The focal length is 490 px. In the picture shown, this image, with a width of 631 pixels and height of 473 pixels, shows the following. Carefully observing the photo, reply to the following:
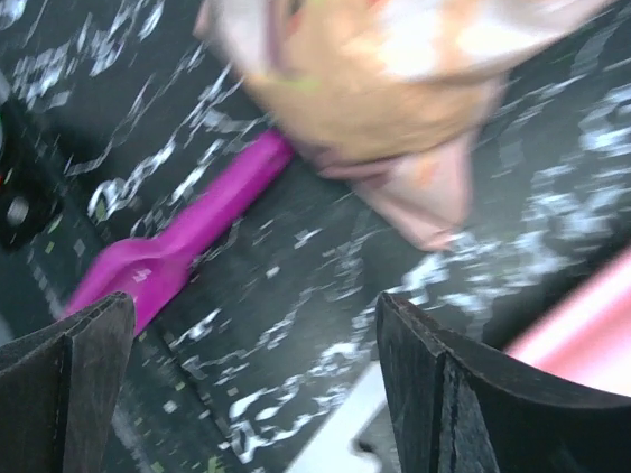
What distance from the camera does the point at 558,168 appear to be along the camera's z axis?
0.308 m

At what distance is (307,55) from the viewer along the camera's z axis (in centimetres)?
23.7

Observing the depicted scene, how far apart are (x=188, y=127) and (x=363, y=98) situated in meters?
0.181

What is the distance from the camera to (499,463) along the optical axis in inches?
2.80

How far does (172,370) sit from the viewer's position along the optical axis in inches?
14.17

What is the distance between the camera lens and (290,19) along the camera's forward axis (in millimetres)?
237

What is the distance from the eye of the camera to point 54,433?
91 mm

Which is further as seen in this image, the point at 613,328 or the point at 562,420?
the point at 613,328

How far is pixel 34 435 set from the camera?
83 mm

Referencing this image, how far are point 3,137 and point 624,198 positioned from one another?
0.471m

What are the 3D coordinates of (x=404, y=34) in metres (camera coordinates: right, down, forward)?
(0.038, -0.088, 0.216)

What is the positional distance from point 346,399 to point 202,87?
0.253 m

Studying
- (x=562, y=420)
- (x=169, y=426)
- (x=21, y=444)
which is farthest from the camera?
(x=169, y=426)

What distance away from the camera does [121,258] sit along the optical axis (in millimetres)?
305

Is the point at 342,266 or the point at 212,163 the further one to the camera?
the point at 212,163

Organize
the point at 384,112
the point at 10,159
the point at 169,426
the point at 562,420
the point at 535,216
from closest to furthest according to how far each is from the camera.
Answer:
the point at 562,420
the point at 384,112
the point at 535,216
the point at 169,426
the point at 10,159

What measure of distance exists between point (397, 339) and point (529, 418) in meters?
0.062

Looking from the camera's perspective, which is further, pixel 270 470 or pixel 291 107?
pixel 270 470

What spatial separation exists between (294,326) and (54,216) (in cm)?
22.9

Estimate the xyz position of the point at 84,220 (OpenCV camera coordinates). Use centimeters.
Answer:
(-19.2, -1.4, 39.0)

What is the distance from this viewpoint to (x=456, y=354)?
0.095 meters

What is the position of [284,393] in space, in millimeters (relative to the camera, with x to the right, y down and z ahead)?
(-22, 109, 335)

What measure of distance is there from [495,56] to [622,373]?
0.138 meters
